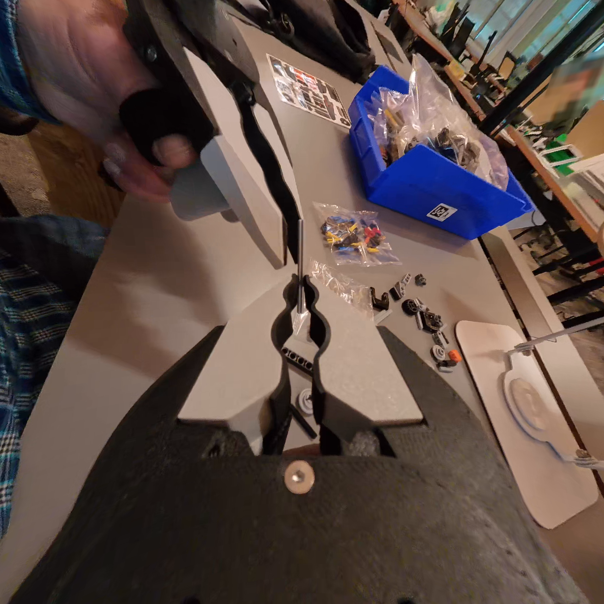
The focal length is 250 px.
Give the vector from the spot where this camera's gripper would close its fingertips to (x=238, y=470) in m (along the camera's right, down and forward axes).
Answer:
(-0.013, 0.048, -0.102)

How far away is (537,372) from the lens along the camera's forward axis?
37.6 centimetres

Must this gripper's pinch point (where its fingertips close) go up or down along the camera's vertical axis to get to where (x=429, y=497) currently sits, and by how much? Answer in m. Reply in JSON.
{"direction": "down", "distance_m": 0.051}

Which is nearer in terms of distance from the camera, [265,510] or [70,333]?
[265,510]

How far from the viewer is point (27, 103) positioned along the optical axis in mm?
141

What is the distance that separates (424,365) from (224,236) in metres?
0.218

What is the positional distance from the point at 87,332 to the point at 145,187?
10.0cm

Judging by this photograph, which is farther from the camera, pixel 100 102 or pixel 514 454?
pixel 514 454

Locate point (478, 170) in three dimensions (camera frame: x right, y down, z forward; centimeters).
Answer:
(26.3, -19.6, 37.8)

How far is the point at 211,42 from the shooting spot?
125mm

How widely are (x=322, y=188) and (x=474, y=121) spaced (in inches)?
100.77

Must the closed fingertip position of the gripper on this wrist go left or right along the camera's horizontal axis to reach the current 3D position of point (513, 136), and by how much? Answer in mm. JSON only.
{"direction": "right", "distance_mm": 1463}

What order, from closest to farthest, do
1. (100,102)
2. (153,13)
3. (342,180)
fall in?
1. (153,13)
2. (100,102)
3. (342,180)

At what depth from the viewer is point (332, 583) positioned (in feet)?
0.124

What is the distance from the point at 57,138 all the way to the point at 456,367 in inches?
33.07

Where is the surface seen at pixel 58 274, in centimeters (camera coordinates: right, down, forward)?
(-22.5, -2.6, 23.4)

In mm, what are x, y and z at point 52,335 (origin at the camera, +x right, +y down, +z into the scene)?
(-197, 27, 200)

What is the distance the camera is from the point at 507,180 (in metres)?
0.455

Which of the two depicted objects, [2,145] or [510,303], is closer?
[510,303]

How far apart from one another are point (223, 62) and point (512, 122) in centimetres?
273.9

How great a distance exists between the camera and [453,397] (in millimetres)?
69

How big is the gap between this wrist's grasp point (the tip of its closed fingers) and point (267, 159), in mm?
77

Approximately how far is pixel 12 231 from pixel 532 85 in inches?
49.14

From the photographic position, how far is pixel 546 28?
15.794 feet

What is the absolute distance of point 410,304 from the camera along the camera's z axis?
31.2 centimetres

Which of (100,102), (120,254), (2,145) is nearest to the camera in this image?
(100,102)

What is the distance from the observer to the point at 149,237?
0.211 meters
